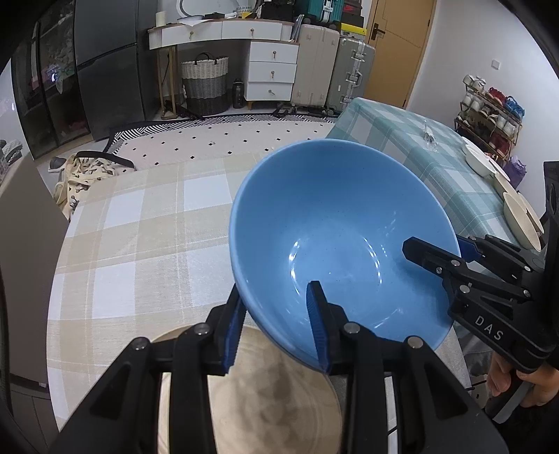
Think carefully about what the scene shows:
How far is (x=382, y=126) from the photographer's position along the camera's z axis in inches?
17.98

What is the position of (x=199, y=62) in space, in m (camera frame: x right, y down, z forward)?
(-0.505, -1.098, 1.001)

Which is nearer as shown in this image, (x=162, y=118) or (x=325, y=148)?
(x=325, y=148)

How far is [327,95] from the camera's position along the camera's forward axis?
1.453m

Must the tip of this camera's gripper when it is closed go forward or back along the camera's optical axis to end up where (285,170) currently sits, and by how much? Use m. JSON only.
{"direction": "forward", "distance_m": 0.025}

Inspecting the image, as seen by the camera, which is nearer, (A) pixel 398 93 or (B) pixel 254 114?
(B) pixel 254 114

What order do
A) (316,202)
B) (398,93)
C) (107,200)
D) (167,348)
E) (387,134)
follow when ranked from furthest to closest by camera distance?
1. (398,93)
2. (387,134)
3. (107,200)
4. (316,202)
5. (167,348)

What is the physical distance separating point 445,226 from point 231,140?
117.7 cm

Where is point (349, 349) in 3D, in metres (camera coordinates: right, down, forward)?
(0.028, 0.045, 0.070)

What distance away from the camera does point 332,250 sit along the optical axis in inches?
7.54

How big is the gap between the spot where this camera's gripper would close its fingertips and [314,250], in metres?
0.070

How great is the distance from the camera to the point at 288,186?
16.3 centimetres

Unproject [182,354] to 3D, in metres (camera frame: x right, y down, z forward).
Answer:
(-0.033, 0.043, 0.061)

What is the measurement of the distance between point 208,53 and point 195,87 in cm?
38.1

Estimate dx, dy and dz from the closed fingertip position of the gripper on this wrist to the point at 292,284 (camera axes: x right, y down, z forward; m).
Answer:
(0.013, 0.009, 0.040)

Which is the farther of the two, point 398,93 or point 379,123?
point 398,93

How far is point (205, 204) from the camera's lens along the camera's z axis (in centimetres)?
31.9

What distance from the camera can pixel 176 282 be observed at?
0.235m

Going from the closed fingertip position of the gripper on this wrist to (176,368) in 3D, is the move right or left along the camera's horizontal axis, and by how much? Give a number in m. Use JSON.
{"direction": "left", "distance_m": 0.033}

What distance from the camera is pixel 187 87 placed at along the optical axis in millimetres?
1191

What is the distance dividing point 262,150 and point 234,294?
108.5cm

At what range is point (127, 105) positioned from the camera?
102.6 centimetres

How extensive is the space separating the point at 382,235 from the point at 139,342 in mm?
200

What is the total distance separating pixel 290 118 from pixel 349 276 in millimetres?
1518

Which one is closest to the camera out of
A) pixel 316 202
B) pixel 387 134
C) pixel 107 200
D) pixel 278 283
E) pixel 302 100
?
pixel 278 283

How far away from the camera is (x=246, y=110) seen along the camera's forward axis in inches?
56.59

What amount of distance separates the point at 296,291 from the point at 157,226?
0.758ft
